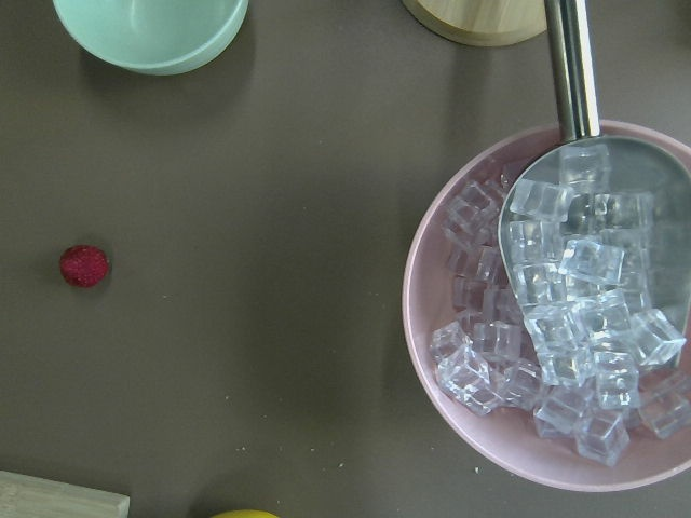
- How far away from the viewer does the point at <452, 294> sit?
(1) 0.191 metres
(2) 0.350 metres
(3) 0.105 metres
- 2
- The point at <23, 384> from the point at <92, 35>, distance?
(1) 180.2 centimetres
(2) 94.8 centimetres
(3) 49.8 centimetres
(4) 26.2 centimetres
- 4
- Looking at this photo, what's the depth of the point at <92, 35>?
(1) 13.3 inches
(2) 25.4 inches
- 1
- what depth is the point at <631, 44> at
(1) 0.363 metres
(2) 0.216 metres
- 1
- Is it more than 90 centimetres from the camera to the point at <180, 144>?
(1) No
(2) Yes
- 1
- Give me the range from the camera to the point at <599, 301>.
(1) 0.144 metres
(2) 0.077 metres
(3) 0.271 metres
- 3
